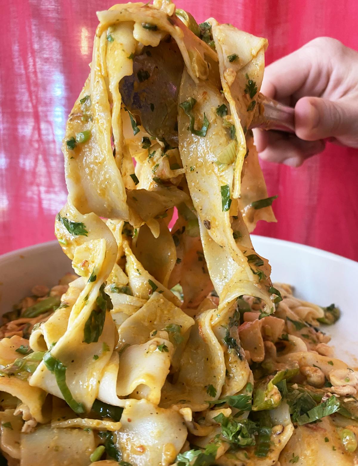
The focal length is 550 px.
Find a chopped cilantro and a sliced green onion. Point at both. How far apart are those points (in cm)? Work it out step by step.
Chopped cilantro: at (188, 112), depth ≈ 28.5 cm
Sliced green onion: at (62, 382), depth ≈ 28.0 cm
Gap across the image ≈ 15.1 cm
Depth gap = 28.5 - 28.0 = 0.5 cm
Straight-line distance = √(gap across the image² + depth gap²) = √(15.1² + 0.5²) = 15.1 cm
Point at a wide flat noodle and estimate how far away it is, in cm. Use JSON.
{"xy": [239, 81], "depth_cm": 28.9}
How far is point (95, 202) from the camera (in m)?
0.279
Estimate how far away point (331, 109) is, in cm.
43.1
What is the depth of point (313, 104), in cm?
40.5
